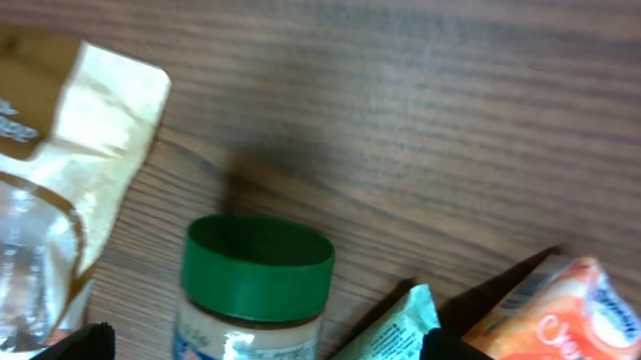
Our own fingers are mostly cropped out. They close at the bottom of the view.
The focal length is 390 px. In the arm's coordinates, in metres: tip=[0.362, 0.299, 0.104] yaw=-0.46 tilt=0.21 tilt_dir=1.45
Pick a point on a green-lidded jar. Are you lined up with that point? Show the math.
Green-lidded jar: pixel (257, 265)
Where the gripper would land: (278, 270)
Offset right in the image ≈ -0.007 m
Offset up in the image ≈ 0.002 m
Image right, in the arm's axes = (cos(yaw), sin(yaw)) = (cos(-0.46), sin(-0.46)) = (0.896, -0.444)
Image up, in the arm's axes = (-sin(yaw), cos(yaw)) = (0.444, 0.896)
Move = offset right × image right + offset up × image up = -0.007 × (0.896, -0.444) + 0.002 × (0.444, 0.896) = (-0.005, 0.005) m
Target = tip + move = (0.362, 0.299) + (-0.005, 0.005) = (0.357, 0.304) m
Length of the move = √((-0.005)² + 0.005²) = 0.007 m
Lined up (within 0.02 m)? 0.007 < 0.02, so yes
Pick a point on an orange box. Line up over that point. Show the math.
Orange box: pixel (563, 332)
Where the gripper would land: (278, 270)
Offset right in the image ≈ 0.120 m
Offset up in the image ≈ -0.035 m
Image right, in the arm's axes = (cos(yaw), sin(yaw)) = (cos(-0.46), sin(-0.46)) = (0.896, -0.444)
Image up, in the arm's axes = (-sin(yaw), cos(yaw)) = (0.444, 0.896)
Move = offset right × image right + offset up × image up = 0.120 × (0.896, -0.444) + (-0.035) × (0.444, 0.896) = (0.092, -0.085) m
Target = tip + move = (0.362, 0.299) + (0.092, -0.085) = (0.454, 0.214) m
Length of the move = √(0.092² + (-0.085)²) = 0.125 m
Lined up before the move (within 0.02 m)? 0.125 ≥ 0.02, so no
